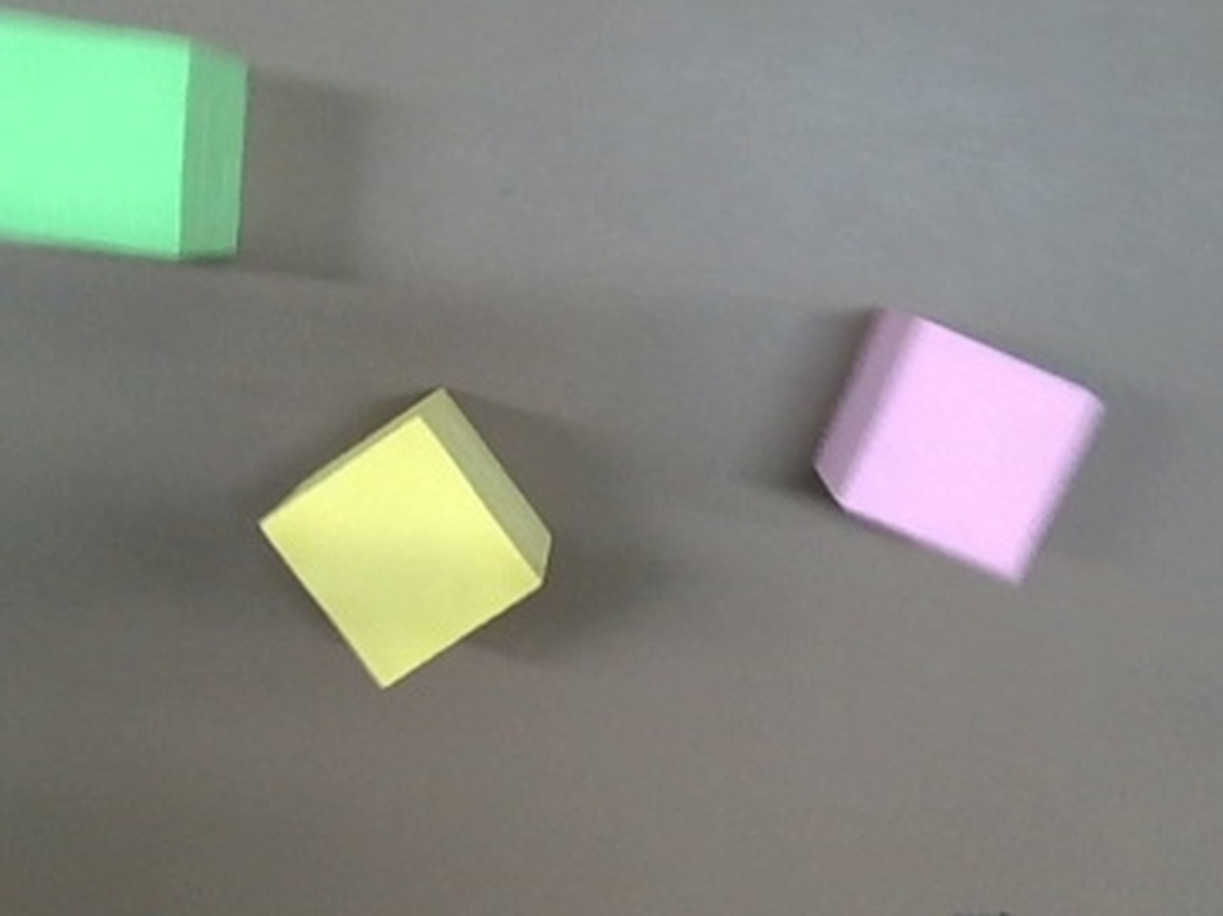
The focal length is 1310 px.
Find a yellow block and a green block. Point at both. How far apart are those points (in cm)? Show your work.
Yellow block: pixel (413, 539), depth ≈ 39.4 cm
Green block: pixel (113, 126), depth ≈ 36.9 cm
Gap in the image plane ≈ 14.4 cm
Depth gap = 39.4 - 36.9 = 2.5 cm
Distance = √(gap in the image plane² + depth gap²) = √(14.4² + 2.5²) = 14.6 cm
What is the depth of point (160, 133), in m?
0.37
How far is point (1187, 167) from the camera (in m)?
0.43
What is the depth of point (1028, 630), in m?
0.46
